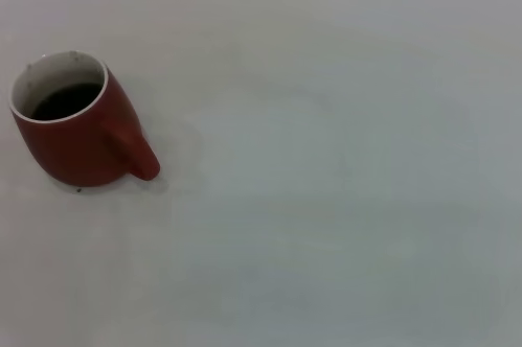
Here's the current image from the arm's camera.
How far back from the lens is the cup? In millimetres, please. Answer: 537
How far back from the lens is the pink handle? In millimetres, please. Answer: 561
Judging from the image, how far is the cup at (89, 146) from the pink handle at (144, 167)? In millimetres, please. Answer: 48
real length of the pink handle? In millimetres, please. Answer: 56
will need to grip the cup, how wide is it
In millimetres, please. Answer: 94
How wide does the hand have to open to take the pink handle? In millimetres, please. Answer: 22
